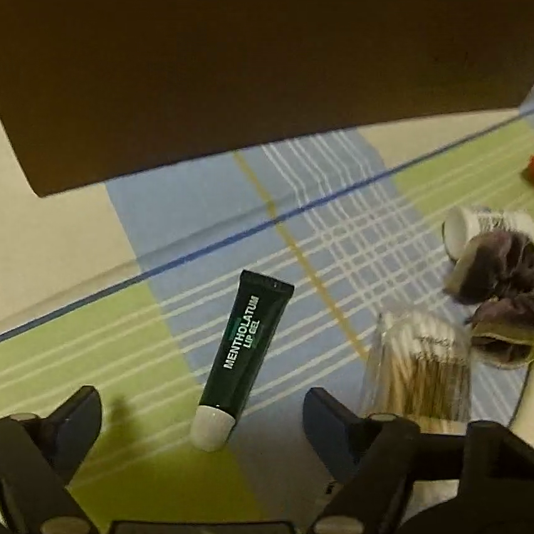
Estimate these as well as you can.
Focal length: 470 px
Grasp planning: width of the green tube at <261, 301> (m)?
It measures about 0.019 meters.
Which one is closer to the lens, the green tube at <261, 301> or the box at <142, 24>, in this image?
The box, it seems.
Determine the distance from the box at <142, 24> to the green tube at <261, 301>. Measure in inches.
Looks like 4.9 inches.
